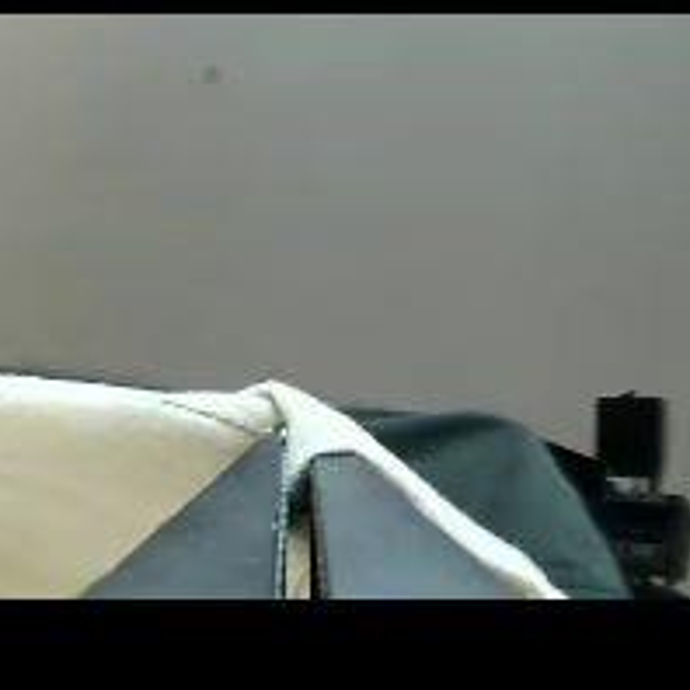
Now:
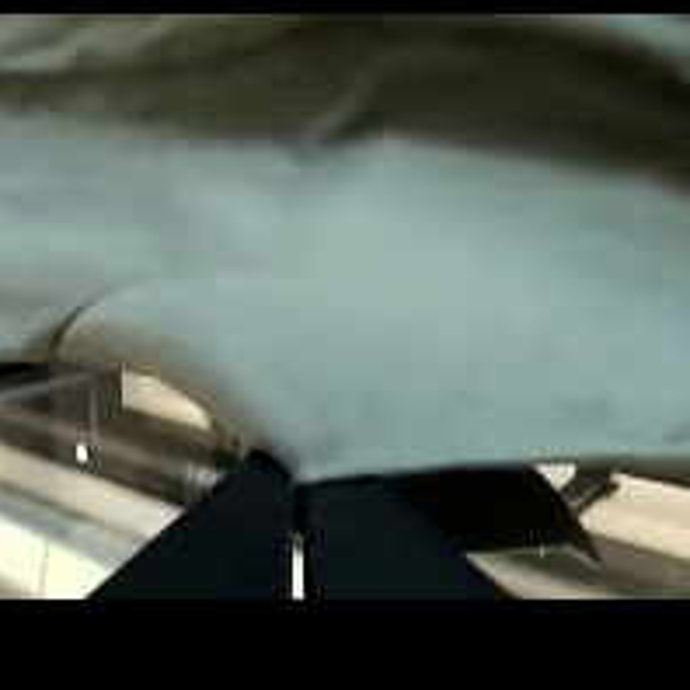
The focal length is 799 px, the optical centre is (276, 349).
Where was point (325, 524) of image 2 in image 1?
on the gripper
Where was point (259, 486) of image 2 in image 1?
on the gripper
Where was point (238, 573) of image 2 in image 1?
on the gripper
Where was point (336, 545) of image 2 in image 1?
on the gripper
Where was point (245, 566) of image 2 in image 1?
on the gripper
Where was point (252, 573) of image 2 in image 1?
on the gripper
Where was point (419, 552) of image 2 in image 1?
on the gripper
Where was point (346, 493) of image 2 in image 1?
on the gripper
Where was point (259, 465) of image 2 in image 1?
on the gripper
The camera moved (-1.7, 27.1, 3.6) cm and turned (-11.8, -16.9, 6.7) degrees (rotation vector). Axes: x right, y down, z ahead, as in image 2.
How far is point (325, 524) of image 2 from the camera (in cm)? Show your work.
Same point in image 1: it moves with the camera, so can't triangulate
Depth by eye ≈ 12.2 cm
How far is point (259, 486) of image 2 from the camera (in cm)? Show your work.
Same point in image 1: it moves with the camera, so can't triangulate
Depth by eye ≈ 13.2 cm
